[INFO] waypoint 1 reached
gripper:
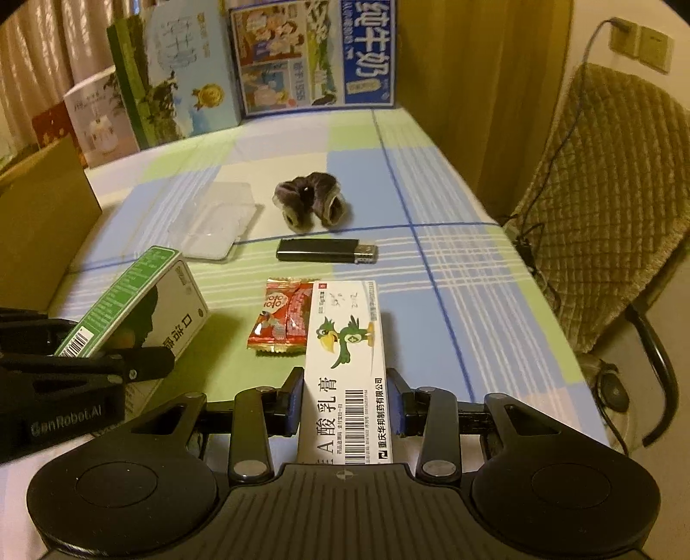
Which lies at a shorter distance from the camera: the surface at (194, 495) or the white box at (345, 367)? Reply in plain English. It's the surface at (194, 495).
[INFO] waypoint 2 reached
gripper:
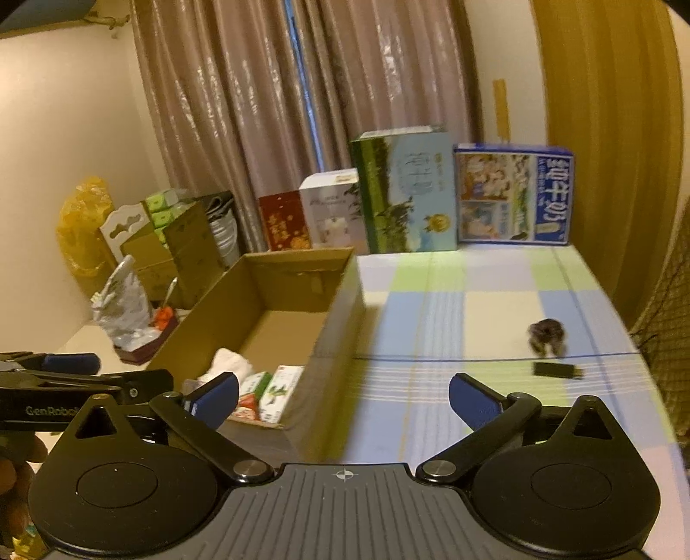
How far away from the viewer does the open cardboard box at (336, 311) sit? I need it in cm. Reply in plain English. 40.4 centimeters from the camera.
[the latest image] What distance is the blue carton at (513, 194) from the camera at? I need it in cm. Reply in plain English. The blue carton at (513, 194) sits about 61.8 centimeters away.
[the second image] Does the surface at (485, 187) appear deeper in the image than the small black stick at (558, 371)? yes
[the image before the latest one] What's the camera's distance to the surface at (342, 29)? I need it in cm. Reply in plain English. It's 39.8 centimeters away.
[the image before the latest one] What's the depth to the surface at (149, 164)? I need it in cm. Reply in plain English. 43.4 centimeters, roughly.
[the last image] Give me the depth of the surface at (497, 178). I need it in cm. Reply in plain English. Maybe 61.2 centimeters.
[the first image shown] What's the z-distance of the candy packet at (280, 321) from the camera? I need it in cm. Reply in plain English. Approximately 20.9 centimeters.
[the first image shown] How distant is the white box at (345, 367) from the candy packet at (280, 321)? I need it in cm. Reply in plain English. Roughly 8.4 centimeters.
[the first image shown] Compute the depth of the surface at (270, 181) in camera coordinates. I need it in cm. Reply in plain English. Its depth is about 35.5 centimeters.
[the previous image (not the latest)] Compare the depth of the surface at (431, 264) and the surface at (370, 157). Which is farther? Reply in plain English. The more distant is the surface at (370, 157).
